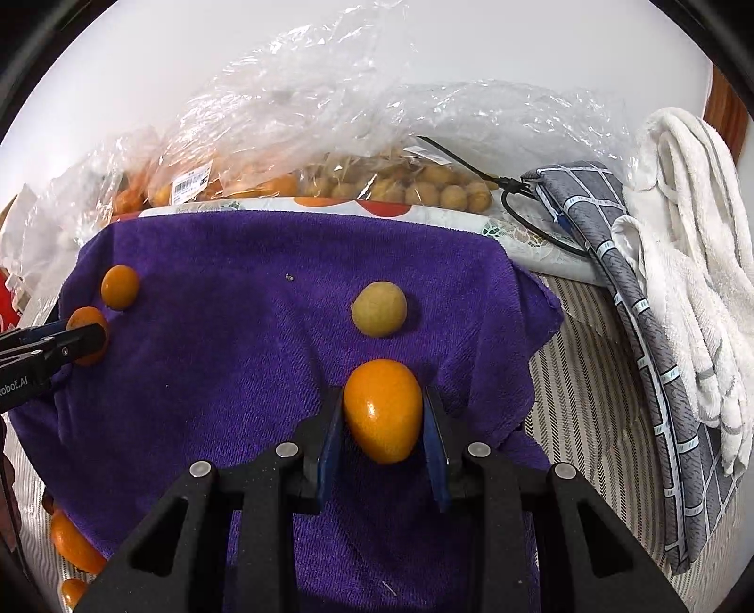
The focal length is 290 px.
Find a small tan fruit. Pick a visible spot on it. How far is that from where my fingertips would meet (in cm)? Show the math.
Where the fingertips would meet: at (385, 400), depth: about 12.9 cm
Small tan fruit: at (380, 309), depth: about 13.4 cm
Forward = object depth - fingertip depth = 13.4 - 12.9 = 0.5 cm
Right of the fingertips: about -0.2 cm
Down from the fingertips: about -4.2 cm
Straight-line distance = sqrt(forward^2 + right^2 + down^2) = sqrt(0.5^2 + (-0.2)^2 + (-4.2)^2) = 4.2 cm
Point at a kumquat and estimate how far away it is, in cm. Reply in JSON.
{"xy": [383, 409], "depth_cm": 9.9}
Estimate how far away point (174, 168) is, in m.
0.205
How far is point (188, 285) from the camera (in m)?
0.164
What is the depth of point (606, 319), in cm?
16.6
